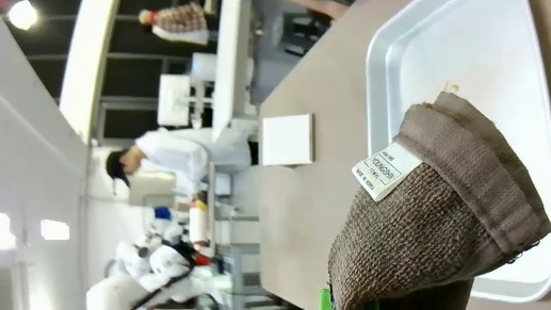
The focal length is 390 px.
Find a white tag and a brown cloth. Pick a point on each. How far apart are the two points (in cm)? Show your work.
White tag: pixel (385, 169), depth ≈ 13.1 cm
Brown cloth: pixel (409, 251), depth ≈ 11.9 cm
Gap in the image plane ≈ 2.7 cm
Depth gap = 13.1 - 11.9 = 1.2 cm
Total distance = sqrt(gap in the image plane^2 + depth gap^2) = sqrt(2.7^2 + 1.2^2) = 3.0 cm
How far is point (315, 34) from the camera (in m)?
2.839
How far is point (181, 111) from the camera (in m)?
5.196
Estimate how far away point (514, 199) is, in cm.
11.5
